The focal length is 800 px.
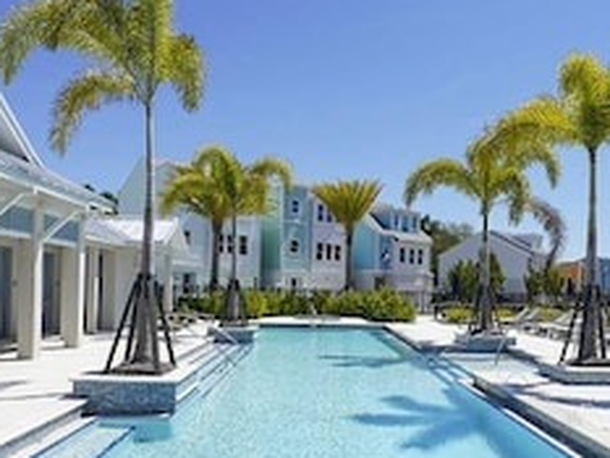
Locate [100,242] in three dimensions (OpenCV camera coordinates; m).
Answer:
(-6.50, 0.47, 25.93)

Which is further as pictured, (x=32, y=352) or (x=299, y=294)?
(x=299, y=294)

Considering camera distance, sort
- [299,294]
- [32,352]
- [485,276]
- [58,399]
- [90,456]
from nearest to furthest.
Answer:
[90,456]
[58,399]
[32,352]
[485,276]
[299,294]

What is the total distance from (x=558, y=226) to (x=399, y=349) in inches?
481

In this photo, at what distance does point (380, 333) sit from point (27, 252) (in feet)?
60.0

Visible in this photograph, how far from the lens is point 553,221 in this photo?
3469 cm

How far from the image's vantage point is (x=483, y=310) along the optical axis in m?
24.9

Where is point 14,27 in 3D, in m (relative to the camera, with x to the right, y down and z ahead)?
(-4.92, -3.40, 14.14)

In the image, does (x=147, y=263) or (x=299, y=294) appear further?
(x=299, y=294)

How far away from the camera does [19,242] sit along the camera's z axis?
19254 mm

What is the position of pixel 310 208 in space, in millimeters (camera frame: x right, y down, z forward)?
(402, -1321, 53809)

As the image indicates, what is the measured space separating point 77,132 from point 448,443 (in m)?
9.33

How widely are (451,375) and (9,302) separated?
13911mm

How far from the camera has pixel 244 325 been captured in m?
29.9

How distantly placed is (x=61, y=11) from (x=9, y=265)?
43.6 feet

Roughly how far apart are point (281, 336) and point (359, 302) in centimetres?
1043

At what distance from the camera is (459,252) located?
69.5m

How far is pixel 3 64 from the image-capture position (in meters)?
14.3

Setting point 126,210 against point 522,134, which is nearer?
point 522,134

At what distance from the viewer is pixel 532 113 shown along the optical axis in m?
17.9

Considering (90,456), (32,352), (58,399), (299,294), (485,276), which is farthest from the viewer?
(299,294)

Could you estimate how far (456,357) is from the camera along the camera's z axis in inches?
890

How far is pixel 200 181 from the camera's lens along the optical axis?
118 feet
